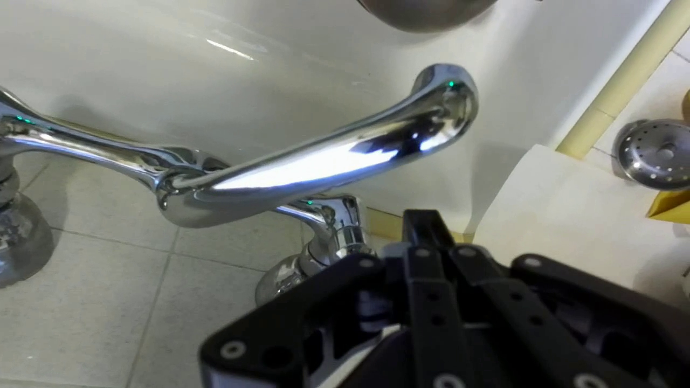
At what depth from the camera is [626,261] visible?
520mm

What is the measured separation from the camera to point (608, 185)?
1.447 feet

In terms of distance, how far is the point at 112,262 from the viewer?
0.270 metres

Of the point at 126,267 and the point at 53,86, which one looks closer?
the point at 126,267

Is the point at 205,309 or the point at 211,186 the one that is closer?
the point at 211,186

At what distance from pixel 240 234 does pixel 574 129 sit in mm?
357

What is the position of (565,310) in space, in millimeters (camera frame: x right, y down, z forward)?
(60, 32, 109)

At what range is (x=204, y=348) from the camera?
8.5cm

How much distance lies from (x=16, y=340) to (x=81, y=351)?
0.031 metres

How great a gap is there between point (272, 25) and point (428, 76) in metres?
0.349

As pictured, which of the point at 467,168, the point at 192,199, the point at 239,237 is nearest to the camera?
the point at 192,199

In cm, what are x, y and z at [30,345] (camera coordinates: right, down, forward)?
(-16.9, 8.0, 21.1)

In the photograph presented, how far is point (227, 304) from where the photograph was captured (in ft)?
0.921

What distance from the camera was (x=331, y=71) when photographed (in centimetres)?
50.1

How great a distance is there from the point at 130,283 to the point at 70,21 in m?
0.308

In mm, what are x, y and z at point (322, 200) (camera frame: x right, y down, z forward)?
(-16, 3, 254)

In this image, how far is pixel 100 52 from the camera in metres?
0.392

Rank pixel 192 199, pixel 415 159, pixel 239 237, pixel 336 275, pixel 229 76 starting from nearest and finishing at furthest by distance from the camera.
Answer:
pixel 336 275 < pixel 415 159 < pixel 192 199 < pixel 239 237 < pixel 229 76

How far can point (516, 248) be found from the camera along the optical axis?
0.472 meters

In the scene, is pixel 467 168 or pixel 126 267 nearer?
pixel 126 267

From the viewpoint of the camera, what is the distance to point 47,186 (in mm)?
295

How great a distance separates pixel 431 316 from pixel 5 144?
217 mm

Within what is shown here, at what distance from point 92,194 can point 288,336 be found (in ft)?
0.935
